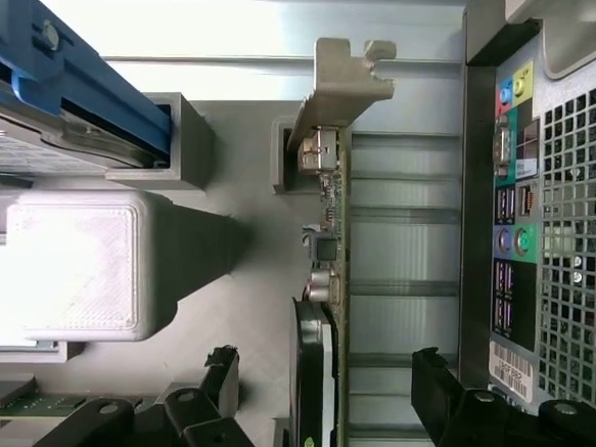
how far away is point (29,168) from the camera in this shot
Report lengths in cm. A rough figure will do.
Close to 18 centimetres.
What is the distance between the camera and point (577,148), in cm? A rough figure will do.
Maybe 14 centimetres.
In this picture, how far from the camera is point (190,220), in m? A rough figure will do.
Point (190,220) sits about 0.11 metres away.
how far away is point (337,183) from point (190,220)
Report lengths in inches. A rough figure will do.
2 inches or so.
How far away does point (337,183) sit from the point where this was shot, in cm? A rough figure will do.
14 centimetres.
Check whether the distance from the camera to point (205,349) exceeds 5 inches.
yes
